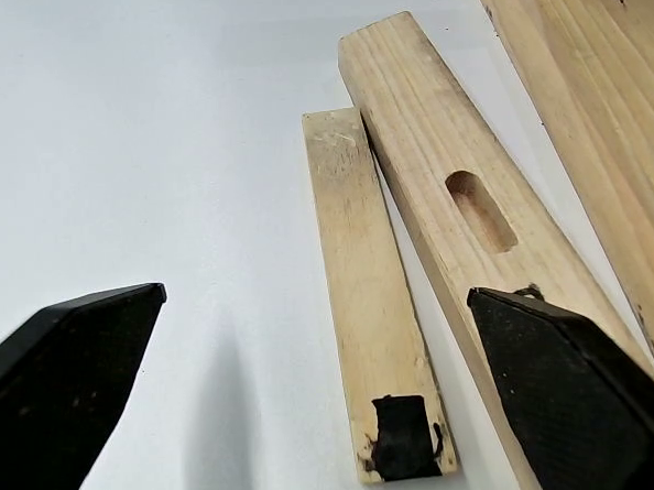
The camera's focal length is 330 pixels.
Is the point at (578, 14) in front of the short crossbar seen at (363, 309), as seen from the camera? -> No
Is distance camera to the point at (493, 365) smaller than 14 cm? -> Yes
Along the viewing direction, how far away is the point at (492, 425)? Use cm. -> Approximately 9.4 cm
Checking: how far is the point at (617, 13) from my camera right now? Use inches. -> Approximately 5.6 in
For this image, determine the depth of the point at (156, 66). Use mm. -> Approximately 189 mm
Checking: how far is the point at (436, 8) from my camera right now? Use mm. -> Approximately 196 mm
